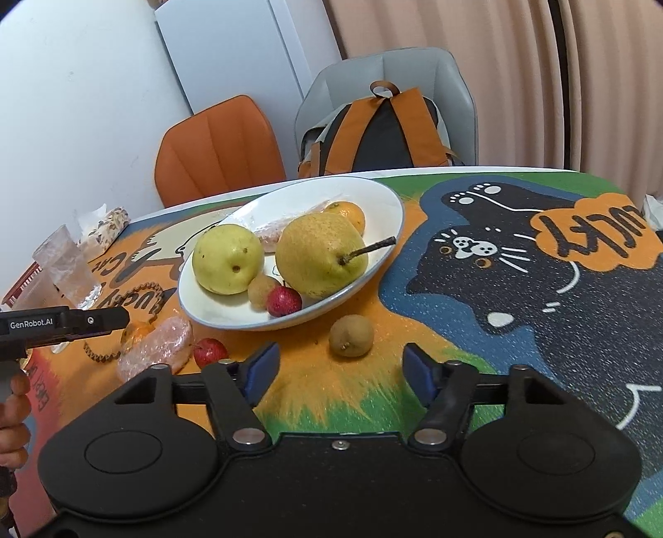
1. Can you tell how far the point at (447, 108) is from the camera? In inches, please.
Looks like 22.4 in.
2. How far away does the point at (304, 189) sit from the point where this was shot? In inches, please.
I'd say 13.0 in.
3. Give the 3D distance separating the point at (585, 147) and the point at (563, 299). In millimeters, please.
Close to 1430 mm.
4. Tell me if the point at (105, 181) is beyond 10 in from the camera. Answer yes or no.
yes
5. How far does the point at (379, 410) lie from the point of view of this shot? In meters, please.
I'd estimate 0.160 m.
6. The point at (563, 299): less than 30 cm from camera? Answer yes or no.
yes
